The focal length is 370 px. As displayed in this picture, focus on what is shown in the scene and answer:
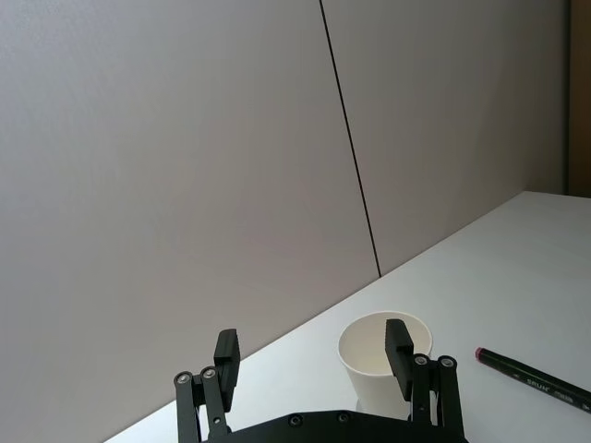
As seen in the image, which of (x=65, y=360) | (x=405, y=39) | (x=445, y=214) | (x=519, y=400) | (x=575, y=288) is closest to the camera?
(x=519, y=400)

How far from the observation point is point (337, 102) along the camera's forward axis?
1.747 ft

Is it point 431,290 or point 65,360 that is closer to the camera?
point 65,360

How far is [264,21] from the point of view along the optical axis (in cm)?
46.0

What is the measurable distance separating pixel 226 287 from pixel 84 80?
11.92 inches

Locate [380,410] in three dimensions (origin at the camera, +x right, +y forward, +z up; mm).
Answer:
(74, 320, -172)

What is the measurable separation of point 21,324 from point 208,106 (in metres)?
0.326

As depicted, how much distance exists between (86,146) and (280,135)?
236mm

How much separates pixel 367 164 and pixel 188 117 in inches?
11.07

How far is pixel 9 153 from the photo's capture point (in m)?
0.366

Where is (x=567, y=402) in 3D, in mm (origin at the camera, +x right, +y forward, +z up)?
(267, 356, -184)

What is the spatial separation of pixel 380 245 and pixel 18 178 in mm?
509

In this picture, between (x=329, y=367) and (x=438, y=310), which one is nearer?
(x=329, y=367)

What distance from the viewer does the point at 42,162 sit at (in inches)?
14.99

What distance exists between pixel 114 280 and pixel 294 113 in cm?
31.6

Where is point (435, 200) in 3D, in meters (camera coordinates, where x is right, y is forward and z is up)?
(0.253, 0.665, 0.028)

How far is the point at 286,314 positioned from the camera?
0.563 m

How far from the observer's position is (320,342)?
0.524 meters

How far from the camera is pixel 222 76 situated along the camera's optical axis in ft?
1.476

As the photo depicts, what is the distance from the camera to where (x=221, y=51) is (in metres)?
0.443

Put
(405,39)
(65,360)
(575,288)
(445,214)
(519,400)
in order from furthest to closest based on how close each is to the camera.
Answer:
(445,214) → (405,39) → (575,288) → (65,360) → (519,400)

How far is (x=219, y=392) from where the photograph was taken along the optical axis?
0.502 ft

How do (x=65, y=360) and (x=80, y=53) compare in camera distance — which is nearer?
(x=80, y=53)
